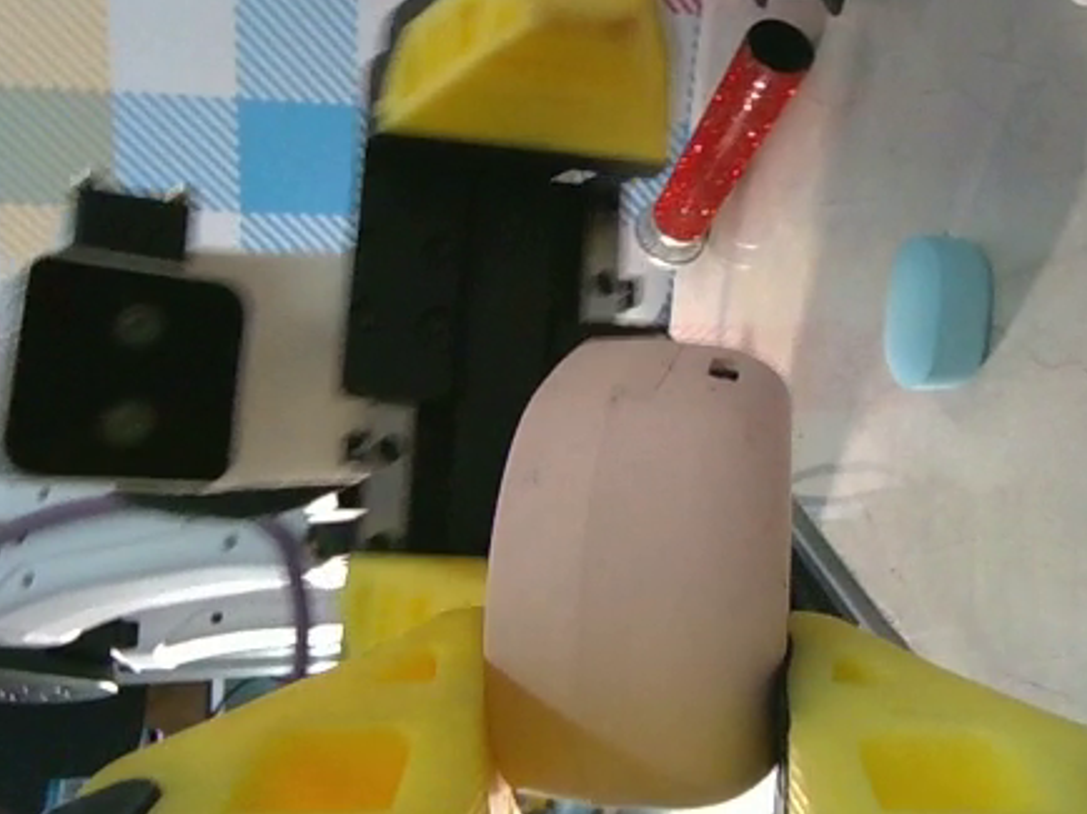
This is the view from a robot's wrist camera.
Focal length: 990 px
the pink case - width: 27 mm
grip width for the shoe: no shoe visible
